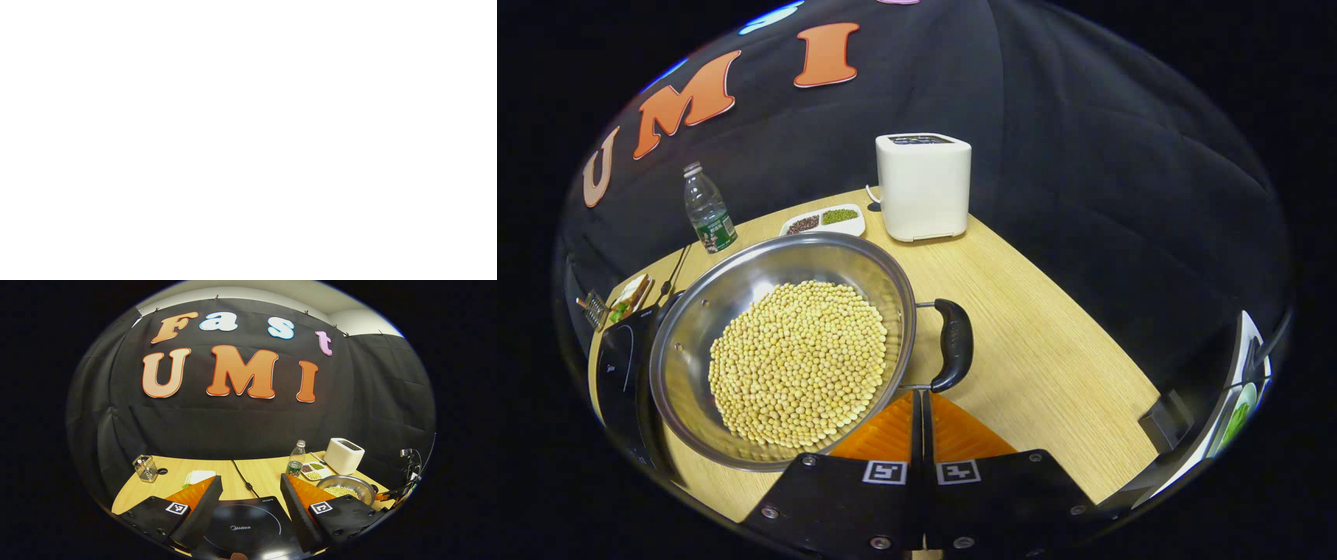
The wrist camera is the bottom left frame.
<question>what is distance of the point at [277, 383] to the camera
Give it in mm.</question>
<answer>About 650 millimetres from the camera.</answer>
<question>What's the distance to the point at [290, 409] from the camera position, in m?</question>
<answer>0.705 metres, roughly.</answer>
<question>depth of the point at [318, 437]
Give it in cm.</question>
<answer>80.1 centimetres or so.</answer>
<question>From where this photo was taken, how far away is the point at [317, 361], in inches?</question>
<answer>Roughly 26.4 inches from the viewpoint.</answer>
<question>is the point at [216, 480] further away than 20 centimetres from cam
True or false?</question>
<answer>False</answer>
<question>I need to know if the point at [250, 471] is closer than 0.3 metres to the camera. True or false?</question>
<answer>False</answer>
